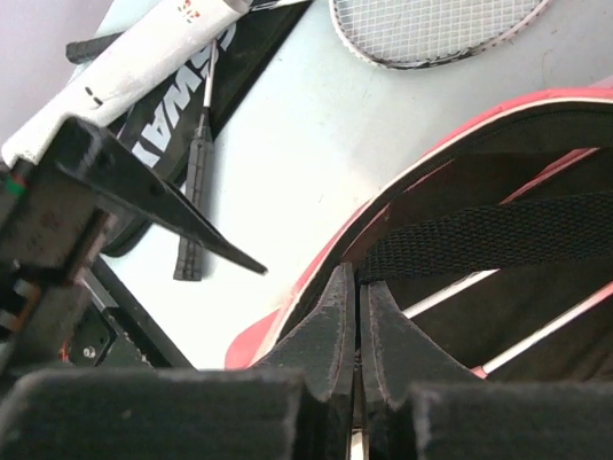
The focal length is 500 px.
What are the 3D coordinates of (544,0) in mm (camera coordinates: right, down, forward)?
(213, -205, 414)

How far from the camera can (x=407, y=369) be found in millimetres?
75

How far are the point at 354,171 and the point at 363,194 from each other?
0.087ft

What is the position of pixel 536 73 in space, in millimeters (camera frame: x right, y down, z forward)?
(204, -138, 414)

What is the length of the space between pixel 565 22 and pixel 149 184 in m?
0.382

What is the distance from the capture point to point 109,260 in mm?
665

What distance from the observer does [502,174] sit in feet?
1.204

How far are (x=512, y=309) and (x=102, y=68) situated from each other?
0.523 m

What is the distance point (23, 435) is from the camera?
3.4 cm

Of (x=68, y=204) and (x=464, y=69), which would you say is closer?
(x=68, y=204)

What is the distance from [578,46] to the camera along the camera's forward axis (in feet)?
1.309

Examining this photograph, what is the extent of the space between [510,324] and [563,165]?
13.4 cm

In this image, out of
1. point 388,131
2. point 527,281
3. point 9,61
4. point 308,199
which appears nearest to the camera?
point 527,281

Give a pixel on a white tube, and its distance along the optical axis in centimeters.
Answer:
(148, 43), 56.9 centimeters

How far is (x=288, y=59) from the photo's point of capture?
0.561m

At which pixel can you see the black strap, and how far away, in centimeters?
(606,226), 14.0 centimeters

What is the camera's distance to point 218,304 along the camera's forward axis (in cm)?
56.2

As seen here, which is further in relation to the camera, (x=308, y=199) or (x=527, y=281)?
(x=308, y=199)

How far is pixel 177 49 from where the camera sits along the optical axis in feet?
1.891
